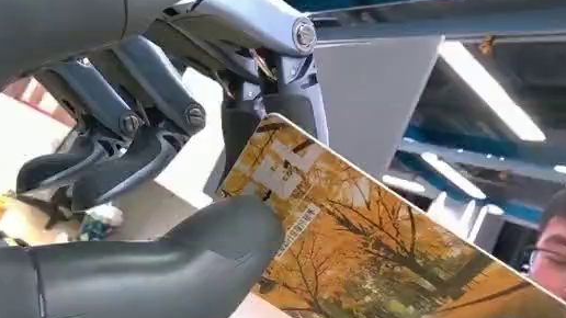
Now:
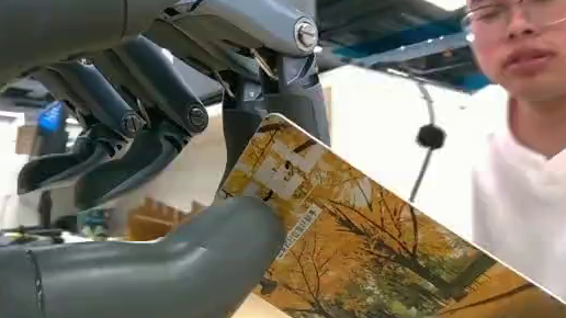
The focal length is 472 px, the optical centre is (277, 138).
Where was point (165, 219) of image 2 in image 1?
hidden
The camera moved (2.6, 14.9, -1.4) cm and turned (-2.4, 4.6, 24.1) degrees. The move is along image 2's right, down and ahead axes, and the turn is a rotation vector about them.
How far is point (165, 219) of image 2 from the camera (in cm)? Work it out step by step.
In image 1: hidden, so can't triangulate
Depth ≈ 90.7 cm
